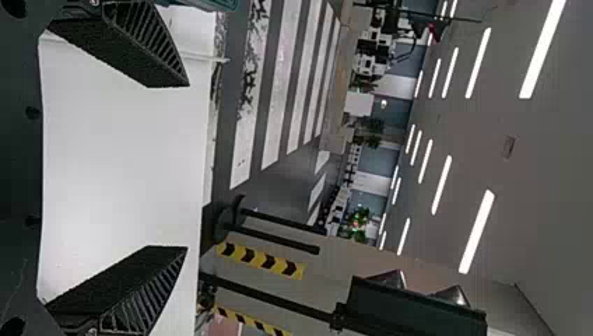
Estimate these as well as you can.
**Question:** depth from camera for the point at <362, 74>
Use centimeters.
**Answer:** Roughly 910.9 cm from the viewpoint.

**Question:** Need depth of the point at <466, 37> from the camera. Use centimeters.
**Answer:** The camera is 697.4 cm from the point at <466, 37>.

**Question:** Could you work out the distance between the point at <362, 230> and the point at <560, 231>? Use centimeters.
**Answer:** It comes to 880.8 cm.

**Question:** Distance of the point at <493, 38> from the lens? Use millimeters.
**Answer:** It's 5095 mm away.

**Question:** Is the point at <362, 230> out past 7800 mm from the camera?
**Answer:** yes

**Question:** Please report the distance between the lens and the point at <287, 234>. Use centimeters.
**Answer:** It's about 322.9 cm away.

